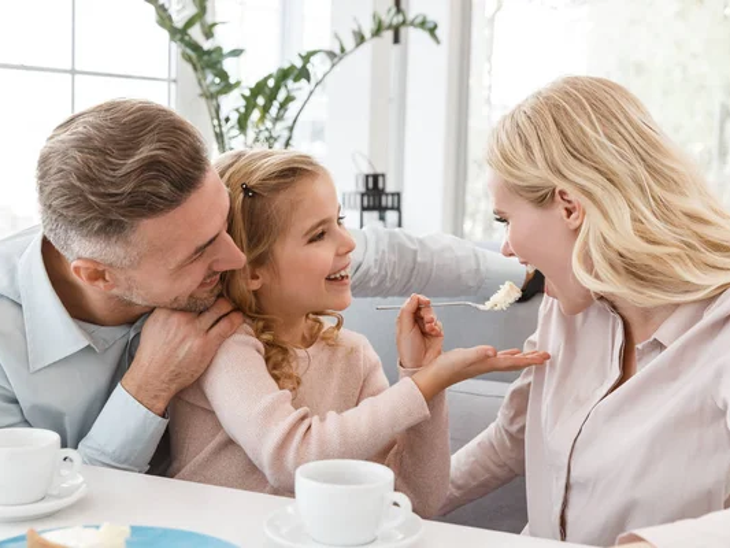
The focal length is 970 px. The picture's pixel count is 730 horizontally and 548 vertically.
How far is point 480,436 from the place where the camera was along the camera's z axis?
1.74 meters

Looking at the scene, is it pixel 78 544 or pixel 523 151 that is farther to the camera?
pixel 523 151

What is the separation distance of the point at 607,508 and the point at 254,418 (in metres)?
0.52

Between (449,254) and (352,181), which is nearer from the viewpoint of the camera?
(449,254)

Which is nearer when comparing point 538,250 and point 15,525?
point 15,525

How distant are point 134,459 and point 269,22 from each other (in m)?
3.22

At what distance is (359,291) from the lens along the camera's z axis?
8.04 feet

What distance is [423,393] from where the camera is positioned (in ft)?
4.54

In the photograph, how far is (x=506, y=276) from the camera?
2.52 m

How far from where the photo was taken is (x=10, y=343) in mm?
1394

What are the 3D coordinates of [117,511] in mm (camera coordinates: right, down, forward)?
(-279, 267, 1089)

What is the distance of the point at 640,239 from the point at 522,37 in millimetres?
3425

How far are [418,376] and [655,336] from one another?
0.33 metres

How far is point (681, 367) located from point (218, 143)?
8.35 ft

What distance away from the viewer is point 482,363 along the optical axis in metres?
1.41

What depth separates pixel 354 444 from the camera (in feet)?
4.32

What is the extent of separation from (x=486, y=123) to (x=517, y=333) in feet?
7.88

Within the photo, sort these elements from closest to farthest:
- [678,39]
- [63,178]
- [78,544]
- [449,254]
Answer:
[78,544]
[63,178]
[449,254]
[678,39]

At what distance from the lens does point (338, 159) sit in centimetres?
433

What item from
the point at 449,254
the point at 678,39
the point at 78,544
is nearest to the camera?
the point at 78,544

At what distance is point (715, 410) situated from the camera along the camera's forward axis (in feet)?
4.16

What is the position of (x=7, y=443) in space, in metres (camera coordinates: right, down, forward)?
(-0.41, 0.19, 1.10)

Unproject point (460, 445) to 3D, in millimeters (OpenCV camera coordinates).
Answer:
(194, 347, 1967)
